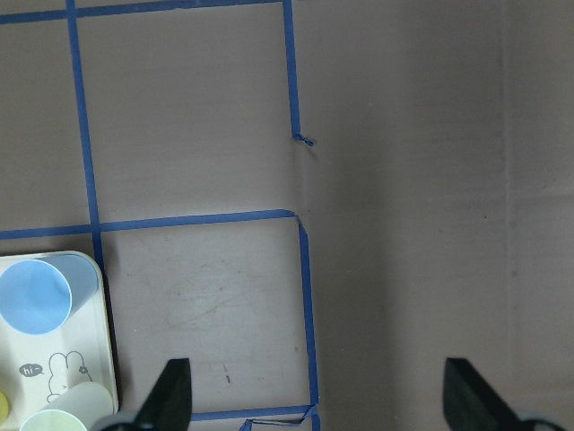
Question: What's the camera's distance to the surface at column 317, row 144? Roughly is fine. Reply in plain English.
Answer: I'd say 0.48 meters.

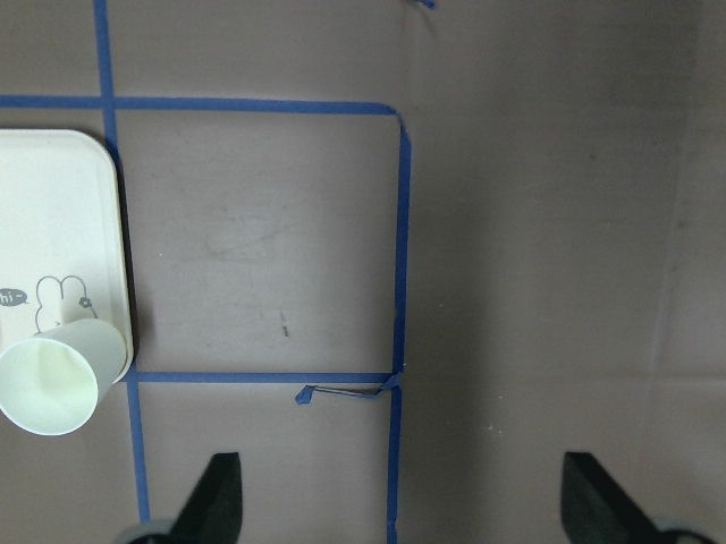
Question: What's the camera's distance to the surface at column 35, row 415? Roughly is fine. Reply in plain English.
Answer: I'd say 0.41 meters.

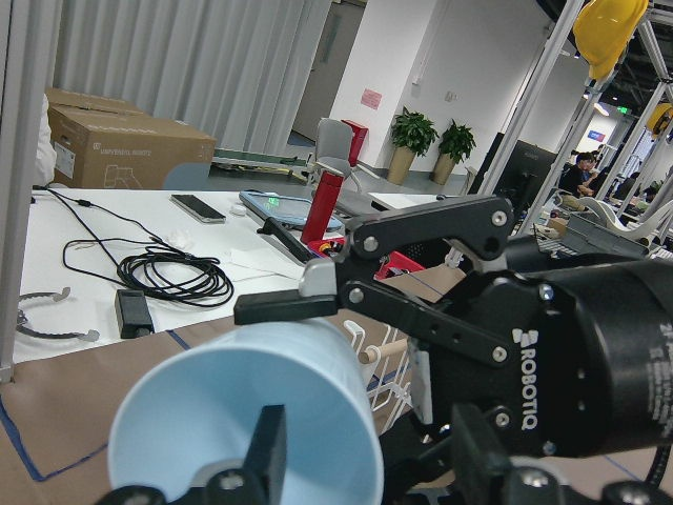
Question: What's the camera's distance to the surface at column 167, row 195? Roughly is fine. Reply in plain English.
Answer: I'd say 1.40 meters.

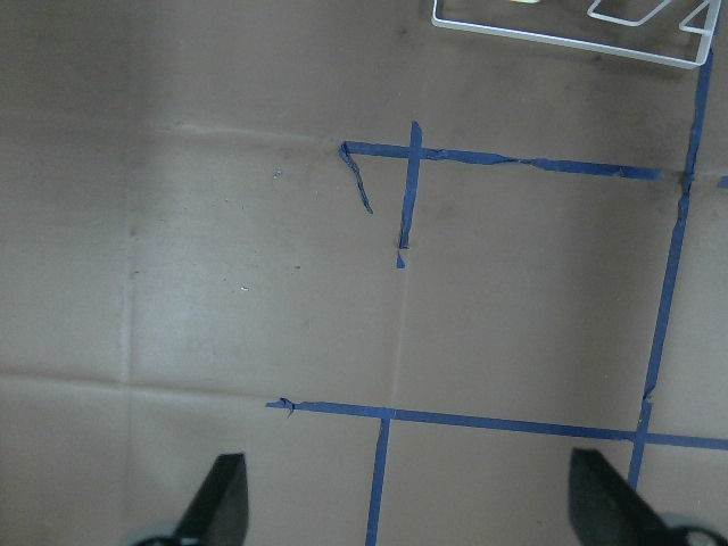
Question: What's the camera's distance to the surface at column 27, row 499? Roughly is fine. Reply in plain English.
Answer: I'd say 0.52 meters.

